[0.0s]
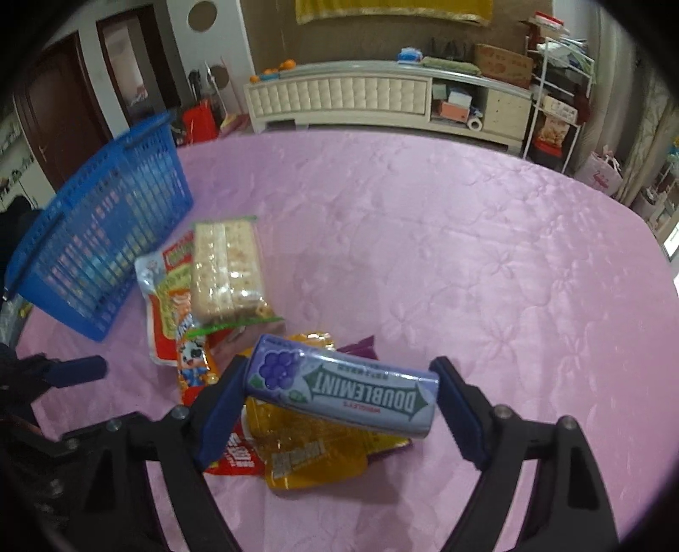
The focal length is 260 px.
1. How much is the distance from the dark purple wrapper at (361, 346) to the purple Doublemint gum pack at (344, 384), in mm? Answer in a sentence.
The 3D distance between the dark purple wrapper at (361, 346) and the purple Doublemint gum pack at (344, 384) comes to 65 millimeters.
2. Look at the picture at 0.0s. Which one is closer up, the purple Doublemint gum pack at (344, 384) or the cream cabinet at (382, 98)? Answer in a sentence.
Checking the purple Doublemint gum pack at (344, 384) against the cream cabinet at (382, 98), the one with less depth is the purple Doublemint gum pack.
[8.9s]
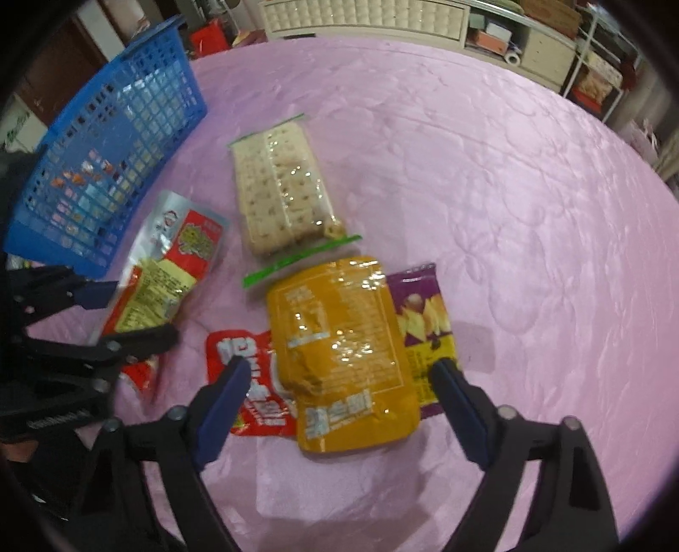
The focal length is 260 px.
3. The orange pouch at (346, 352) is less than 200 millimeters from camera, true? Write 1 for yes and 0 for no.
1
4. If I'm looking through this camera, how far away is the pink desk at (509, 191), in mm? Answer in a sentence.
The z-distance from the camera to the pink desk at (509, 191) is 128 millimeters.
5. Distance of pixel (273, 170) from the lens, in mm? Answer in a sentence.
From where the picture was taken, pixel (273, 170) is about 130 millimeters away.
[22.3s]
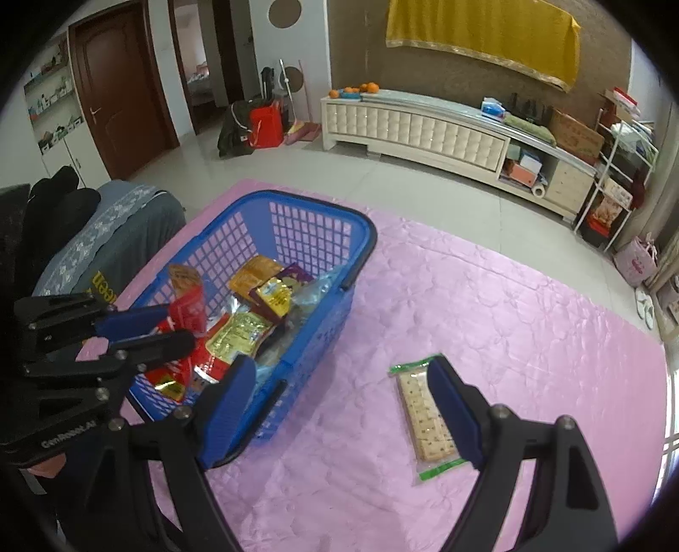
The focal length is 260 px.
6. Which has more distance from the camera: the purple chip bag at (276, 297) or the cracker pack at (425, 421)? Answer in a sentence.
Between the cracker pack at (425, 421) and the purple chip bag at (276, 297), the object deeper in the scene is the purple chip bag.
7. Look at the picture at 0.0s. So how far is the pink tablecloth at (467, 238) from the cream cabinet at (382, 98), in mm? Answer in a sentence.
The distance separating the pink tablecloth at (467, 238) and the cream cabinet at (382, 98) is roughly 1326 millimeters.
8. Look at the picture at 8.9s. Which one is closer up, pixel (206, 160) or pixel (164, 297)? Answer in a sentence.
Of pixel (206, 160) and pixel (164, 297), the shallower in depth is pixel (164, 297).
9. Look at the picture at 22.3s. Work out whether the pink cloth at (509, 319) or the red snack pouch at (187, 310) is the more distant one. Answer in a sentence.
Of the two, the pink cloth at (509, 319) and the red snack pouch at (187, 310), the farther is the pink cloth.
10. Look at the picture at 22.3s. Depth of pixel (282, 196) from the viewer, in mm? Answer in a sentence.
Pixel (282, 196) has a depth from the camera of 272 millimeters.
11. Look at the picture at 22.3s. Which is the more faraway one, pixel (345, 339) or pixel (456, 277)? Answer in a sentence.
Given pixel (345, 339) and pixel (456, 277), the farther one from the lens is pixel (456, 277).
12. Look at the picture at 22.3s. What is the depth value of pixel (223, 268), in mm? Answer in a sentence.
Looking through the camera, pixel (223, 268) is about 287 millimeters away.
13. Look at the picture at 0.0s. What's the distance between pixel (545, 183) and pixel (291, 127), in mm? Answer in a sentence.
From pixel (545, 183) to pixel (291, 127) it is 1557 millimeters.
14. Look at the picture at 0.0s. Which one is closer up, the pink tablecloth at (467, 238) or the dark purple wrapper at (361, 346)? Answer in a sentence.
Out of the pink tablecloth at (467, 238) and the dark purple wrapper at (361, 346), closest to the camera is the dark purple wrapper.
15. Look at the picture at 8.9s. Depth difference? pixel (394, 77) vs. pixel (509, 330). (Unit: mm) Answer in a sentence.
Relative to pixel (509, 330), pixel (394, 77) is further back by 63 millimeters.
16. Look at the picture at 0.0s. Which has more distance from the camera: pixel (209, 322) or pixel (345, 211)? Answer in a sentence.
Of pixel (345, 211) and pixel (209, 322), the more remote from the camera is pixel (345, 211).
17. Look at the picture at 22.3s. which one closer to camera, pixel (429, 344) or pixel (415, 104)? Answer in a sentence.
Checking pixel (429, 344) against pixel (415, 104), the one with less depth is pixel (429, 344).
